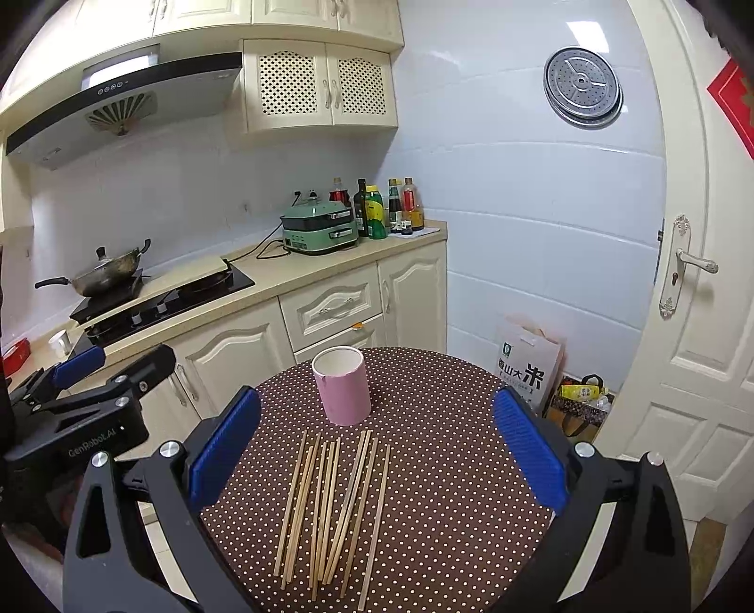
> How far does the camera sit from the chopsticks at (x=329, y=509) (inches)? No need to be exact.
12 in
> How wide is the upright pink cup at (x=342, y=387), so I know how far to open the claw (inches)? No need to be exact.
3 in
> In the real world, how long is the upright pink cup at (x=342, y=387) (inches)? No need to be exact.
5 in
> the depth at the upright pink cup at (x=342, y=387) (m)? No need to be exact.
0.40 m
